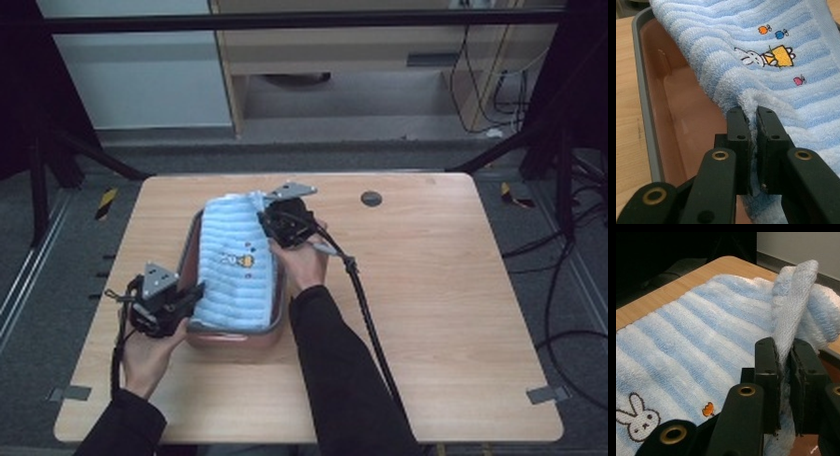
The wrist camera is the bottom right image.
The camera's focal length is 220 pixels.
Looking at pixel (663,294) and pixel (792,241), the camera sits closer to pixel (663,294).
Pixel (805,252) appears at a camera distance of 130.0 centimeters.
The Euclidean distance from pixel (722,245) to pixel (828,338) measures 129.3 centimeters.
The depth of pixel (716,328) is 17.2 centimeters.
